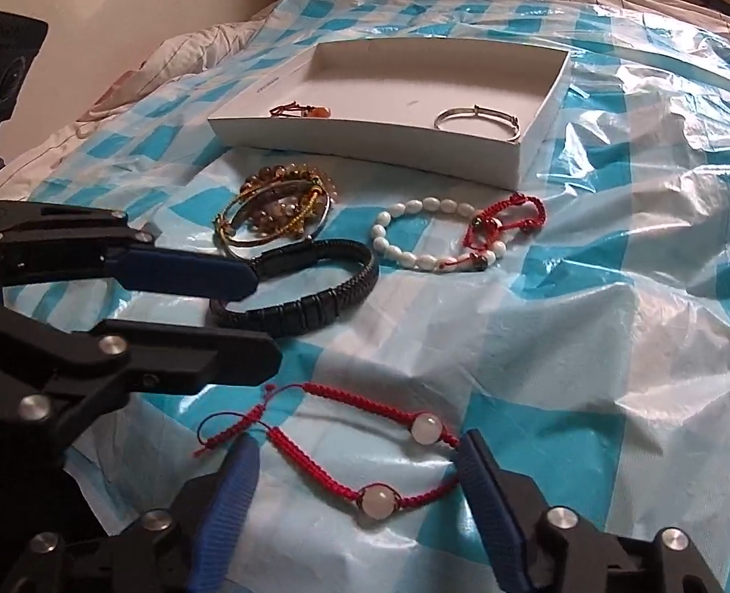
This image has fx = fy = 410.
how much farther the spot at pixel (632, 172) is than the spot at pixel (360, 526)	9.2 centimetres
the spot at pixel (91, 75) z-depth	64.2 centimetres
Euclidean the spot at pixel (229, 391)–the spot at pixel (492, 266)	12.7 centimetres
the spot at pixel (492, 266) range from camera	18.3 centimetres
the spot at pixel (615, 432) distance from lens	10.2 centimetres
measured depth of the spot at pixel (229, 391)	13.6 centimetres
